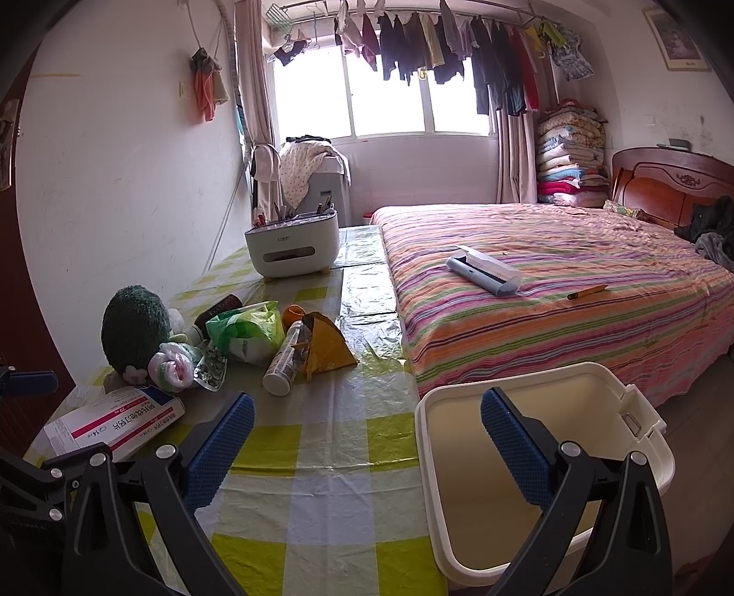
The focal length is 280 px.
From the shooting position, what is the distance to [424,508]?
14.9cm

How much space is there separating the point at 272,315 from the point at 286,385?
0.114 metres

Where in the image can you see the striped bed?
(551,284)

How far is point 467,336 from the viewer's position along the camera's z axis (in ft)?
1.148

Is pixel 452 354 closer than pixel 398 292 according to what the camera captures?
Yes

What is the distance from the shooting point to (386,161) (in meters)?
2.487

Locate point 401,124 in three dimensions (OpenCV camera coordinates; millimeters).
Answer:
(345, -1886, 2363)

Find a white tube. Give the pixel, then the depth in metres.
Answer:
(285,365), 0.272 metres

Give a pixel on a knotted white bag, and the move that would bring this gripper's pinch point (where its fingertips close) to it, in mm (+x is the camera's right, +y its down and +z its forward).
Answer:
[172,367], offset (-193, 18, 97)

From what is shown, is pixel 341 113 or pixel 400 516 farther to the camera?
pixel 341 113

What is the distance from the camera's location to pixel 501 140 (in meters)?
2.213

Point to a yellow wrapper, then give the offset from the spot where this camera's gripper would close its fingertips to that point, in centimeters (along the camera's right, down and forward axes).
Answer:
(326, 349), offset (-4.4, 0.2, 16.3)

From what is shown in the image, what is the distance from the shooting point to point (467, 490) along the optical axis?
24.0cm

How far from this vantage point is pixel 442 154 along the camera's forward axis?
244.9cm

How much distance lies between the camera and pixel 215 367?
0.947 feet

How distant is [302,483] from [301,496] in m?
0.012

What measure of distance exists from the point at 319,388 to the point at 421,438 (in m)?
0.122

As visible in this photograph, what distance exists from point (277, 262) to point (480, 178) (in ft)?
8.898

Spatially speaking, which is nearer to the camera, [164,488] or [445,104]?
[164,488]

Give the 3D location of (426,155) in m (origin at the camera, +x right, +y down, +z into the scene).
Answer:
(0.589, -1.563, 2.459)

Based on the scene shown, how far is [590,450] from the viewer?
0.691ft

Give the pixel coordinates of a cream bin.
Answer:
(474, 474)
